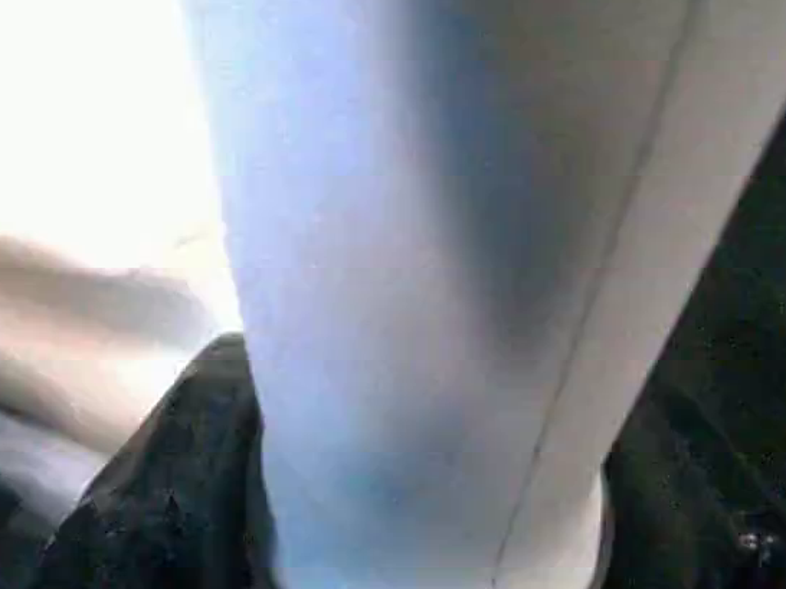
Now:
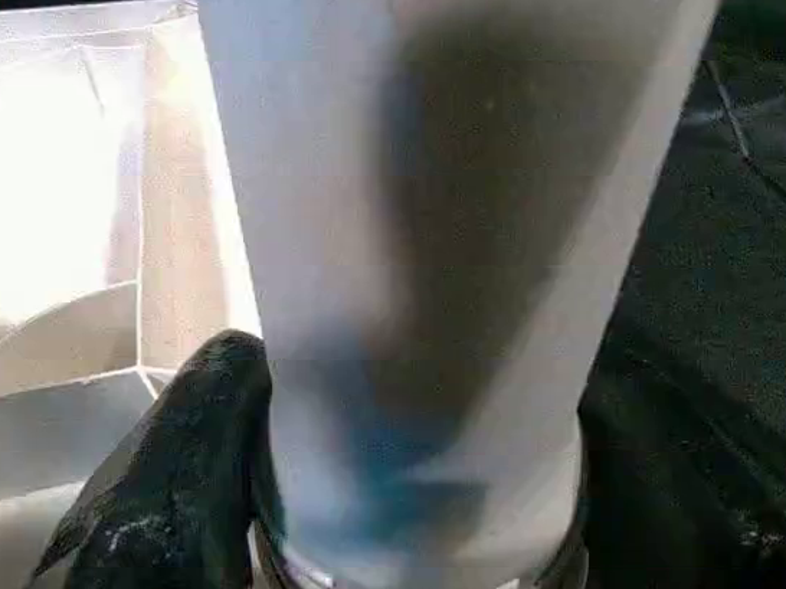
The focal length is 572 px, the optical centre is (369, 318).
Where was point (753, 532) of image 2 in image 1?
on the gripper
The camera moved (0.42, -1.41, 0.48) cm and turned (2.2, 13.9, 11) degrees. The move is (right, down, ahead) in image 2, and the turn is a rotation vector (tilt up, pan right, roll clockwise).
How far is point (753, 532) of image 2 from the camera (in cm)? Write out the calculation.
Same point in image 1: it moves with the camera, so can't triangulate
Depth ≈ 5.7 cm
